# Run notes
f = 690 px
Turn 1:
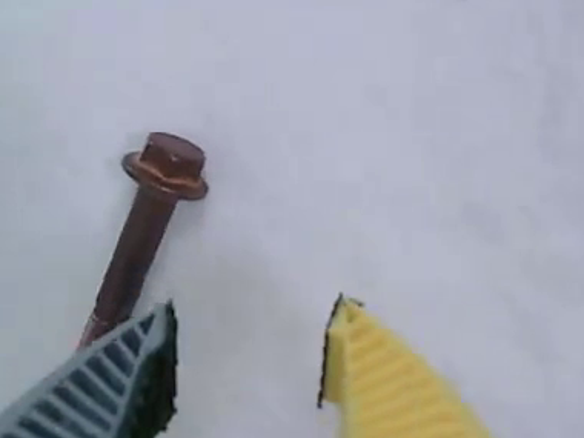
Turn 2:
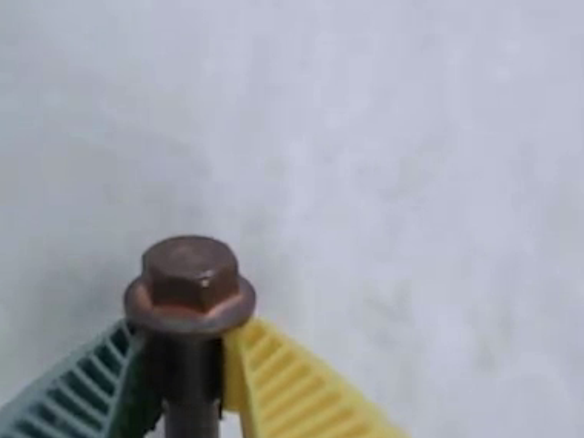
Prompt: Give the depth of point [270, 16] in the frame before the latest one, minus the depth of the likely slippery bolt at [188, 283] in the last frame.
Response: 2.2 in

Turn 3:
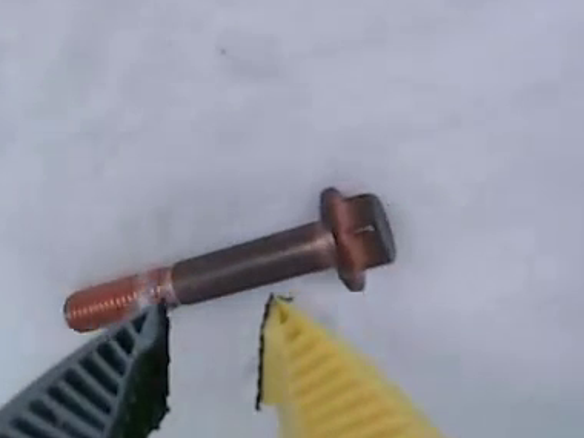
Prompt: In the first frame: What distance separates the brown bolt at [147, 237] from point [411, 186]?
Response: 2.6 in

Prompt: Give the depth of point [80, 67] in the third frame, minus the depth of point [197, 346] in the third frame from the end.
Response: -1.6 in

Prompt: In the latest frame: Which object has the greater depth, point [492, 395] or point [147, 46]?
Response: point [492, 395]

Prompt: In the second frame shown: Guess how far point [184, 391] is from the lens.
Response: 4.6 in

